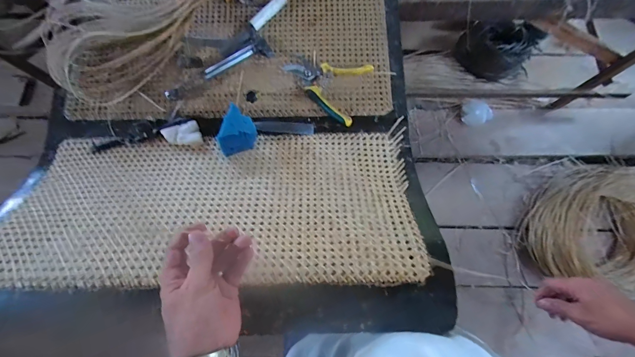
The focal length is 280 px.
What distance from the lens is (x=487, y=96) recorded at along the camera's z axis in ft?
4.53

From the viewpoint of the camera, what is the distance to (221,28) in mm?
634

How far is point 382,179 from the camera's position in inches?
21.01

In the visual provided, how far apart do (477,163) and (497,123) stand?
203 mm

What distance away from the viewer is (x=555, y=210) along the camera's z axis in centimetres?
118.6

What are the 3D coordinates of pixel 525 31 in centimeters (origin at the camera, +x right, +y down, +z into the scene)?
(93.8, -66.4, 128.1)

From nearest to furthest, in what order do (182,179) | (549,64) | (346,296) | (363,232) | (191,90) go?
(346,296)
(363,232)
(182,179)
(191,90)
(549,64)

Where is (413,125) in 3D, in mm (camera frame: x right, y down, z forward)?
(457, -253, 1350)

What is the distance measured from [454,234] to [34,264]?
1.34 metres

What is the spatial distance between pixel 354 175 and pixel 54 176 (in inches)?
22.59

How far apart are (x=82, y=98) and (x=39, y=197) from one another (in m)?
0.22

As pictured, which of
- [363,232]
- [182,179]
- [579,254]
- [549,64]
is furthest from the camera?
[549,64]

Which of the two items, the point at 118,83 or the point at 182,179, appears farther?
the point at 118,83

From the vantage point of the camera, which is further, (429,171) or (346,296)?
(429,171)

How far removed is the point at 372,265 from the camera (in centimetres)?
40.9

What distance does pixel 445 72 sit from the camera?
4.498 feet

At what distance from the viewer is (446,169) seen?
1340mm

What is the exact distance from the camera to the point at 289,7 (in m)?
0.64

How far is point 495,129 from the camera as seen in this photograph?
4.282ft

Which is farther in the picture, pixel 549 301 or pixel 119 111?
pixel 119 111

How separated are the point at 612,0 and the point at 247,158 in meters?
1.02

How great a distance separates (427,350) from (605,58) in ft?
4.68

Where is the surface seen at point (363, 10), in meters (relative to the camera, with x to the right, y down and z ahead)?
(0.104, -0.377, 0.636)
